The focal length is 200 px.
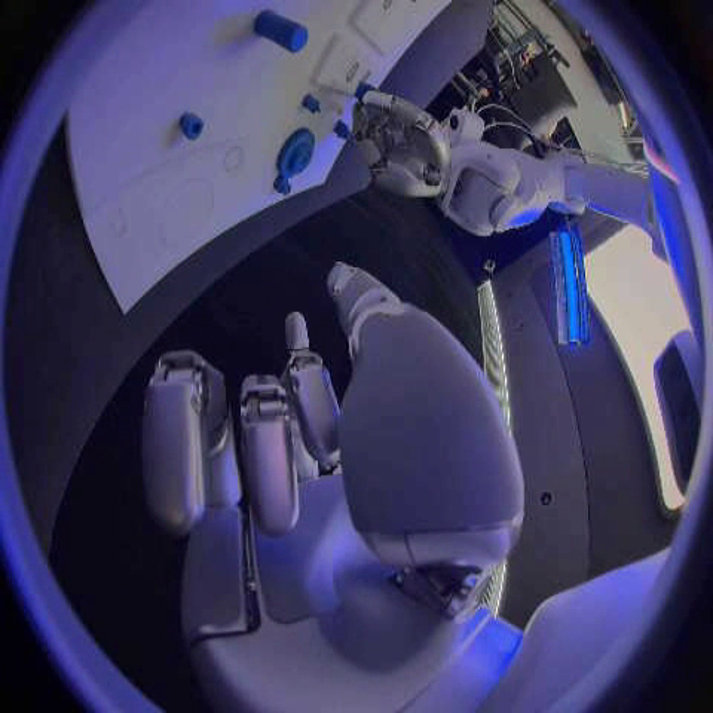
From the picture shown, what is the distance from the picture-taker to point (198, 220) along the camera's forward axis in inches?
6.32

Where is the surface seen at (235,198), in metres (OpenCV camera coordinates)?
(-0.139, -0.153, 0.191)

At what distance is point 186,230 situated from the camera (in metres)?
0.154

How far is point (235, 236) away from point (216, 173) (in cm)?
14.5

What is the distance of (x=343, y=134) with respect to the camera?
243mm

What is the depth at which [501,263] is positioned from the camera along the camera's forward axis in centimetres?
219.3

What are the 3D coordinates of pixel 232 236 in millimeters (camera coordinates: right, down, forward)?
(-187, -152, 266)

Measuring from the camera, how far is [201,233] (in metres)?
0.179

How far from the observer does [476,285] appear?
248.3 cm

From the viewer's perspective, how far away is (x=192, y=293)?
249 mm

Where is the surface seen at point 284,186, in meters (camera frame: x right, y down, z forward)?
(-0.094, -0.194, 0.240)

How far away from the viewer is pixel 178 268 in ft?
0.639

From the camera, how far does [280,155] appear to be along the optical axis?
196 mm
